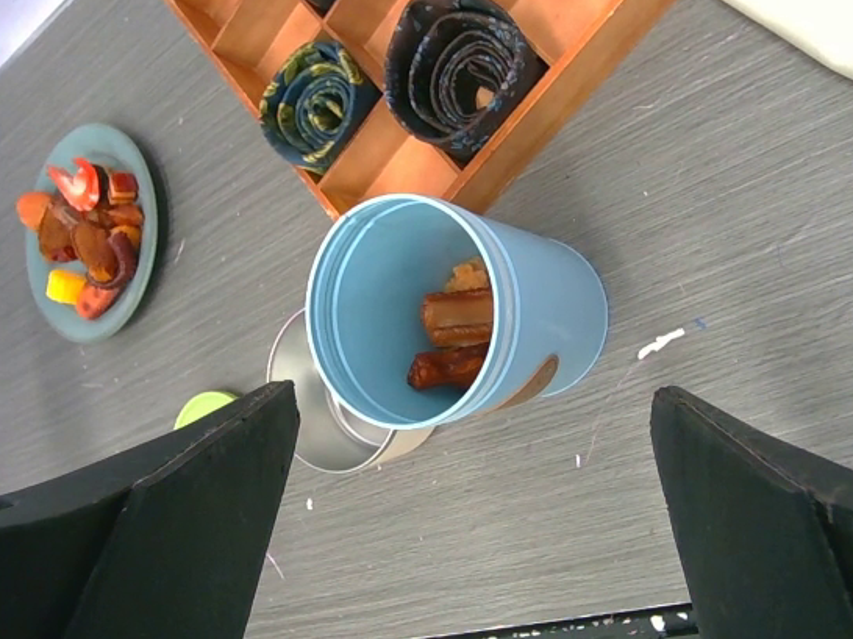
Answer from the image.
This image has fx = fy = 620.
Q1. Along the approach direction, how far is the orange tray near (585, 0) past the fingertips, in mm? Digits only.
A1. 325

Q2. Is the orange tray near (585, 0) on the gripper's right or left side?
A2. right

